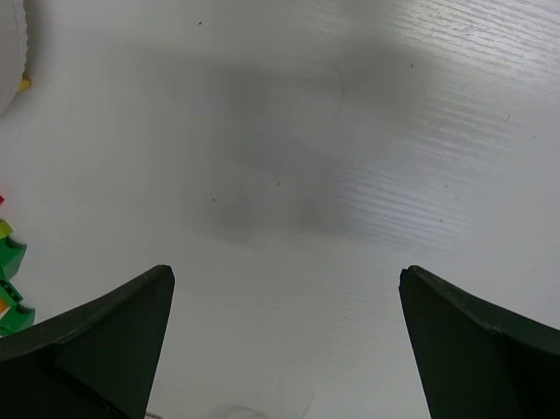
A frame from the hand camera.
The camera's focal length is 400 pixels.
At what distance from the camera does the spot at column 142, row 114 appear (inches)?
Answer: 8.5 inches.
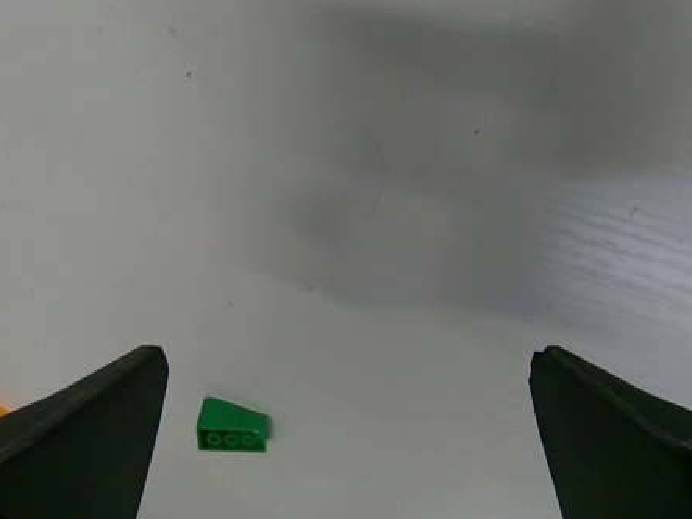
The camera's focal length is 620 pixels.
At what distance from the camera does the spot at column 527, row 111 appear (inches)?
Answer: 7.0 inches.
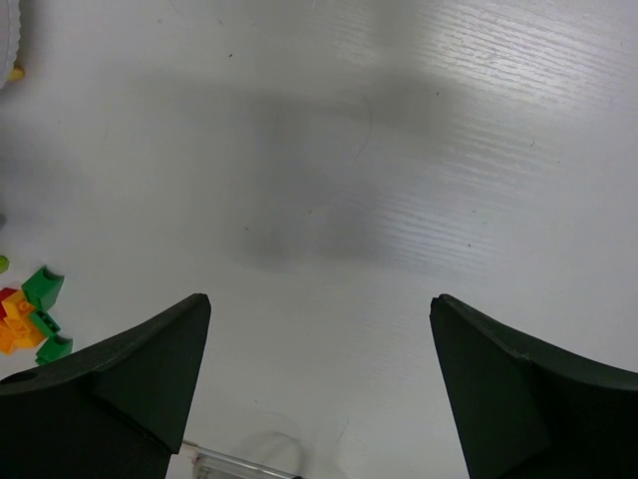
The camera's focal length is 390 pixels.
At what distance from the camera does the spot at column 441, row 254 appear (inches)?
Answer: 8.8 inches.
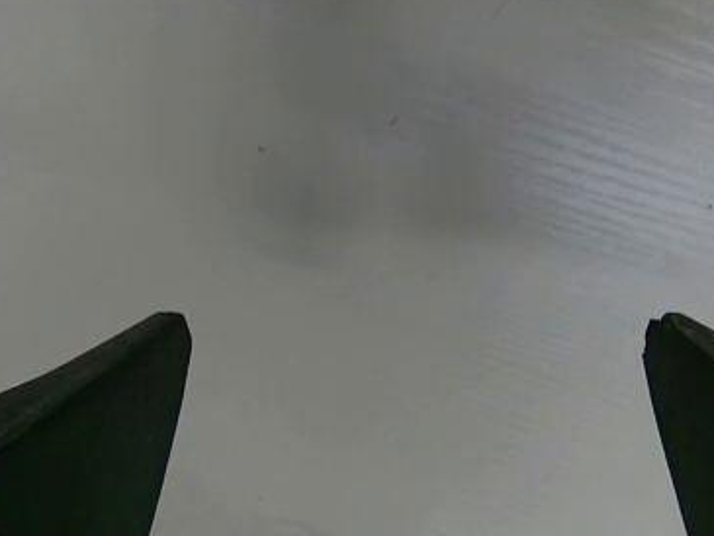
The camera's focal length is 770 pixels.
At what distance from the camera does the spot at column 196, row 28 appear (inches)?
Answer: 8.3 inches.
